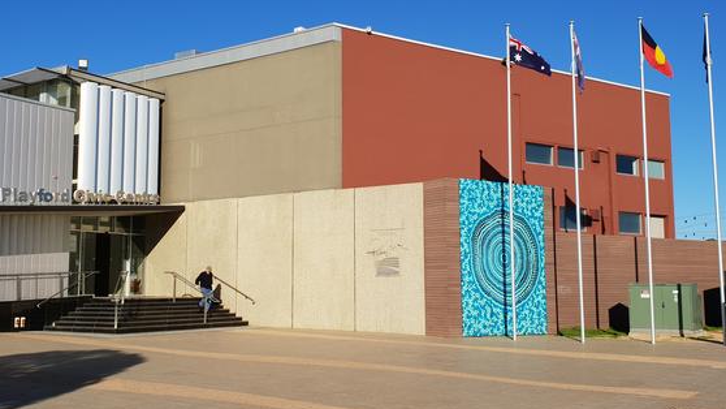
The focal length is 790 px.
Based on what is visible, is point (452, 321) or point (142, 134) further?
point (142, 134)

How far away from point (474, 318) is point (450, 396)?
10938mm

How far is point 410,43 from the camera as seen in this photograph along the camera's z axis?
29.2 metres

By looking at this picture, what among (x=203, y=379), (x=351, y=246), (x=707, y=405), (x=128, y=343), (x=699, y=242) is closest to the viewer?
(x=707, y=405)

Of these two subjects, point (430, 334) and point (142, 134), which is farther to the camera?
point (142, 134)

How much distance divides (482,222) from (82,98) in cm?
1620

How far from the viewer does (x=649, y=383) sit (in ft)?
47.3

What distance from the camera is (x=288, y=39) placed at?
28820 mm

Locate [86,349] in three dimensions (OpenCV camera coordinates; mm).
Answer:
(-6848, 3592, 19611)

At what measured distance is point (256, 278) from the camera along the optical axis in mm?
28135

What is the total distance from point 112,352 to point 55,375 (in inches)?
166

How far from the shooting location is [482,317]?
23732 millimetres

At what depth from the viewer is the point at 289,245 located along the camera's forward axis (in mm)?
27311

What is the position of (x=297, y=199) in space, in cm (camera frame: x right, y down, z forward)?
(-227, -16, 2740)

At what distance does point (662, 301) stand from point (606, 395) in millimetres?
12078

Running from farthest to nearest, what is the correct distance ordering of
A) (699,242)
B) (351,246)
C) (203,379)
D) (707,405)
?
(699,242), (351,246), (203,379), (707,405)

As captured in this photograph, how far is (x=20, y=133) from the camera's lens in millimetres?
27914

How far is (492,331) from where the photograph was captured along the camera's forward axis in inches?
942

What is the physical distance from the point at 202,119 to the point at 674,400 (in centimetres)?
2265

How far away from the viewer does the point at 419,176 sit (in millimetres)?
28871

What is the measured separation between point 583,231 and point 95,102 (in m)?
20.4

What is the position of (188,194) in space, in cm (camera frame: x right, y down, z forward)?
(-696, -39, 3150)

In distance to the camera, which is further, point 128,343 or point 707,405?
point 128,343
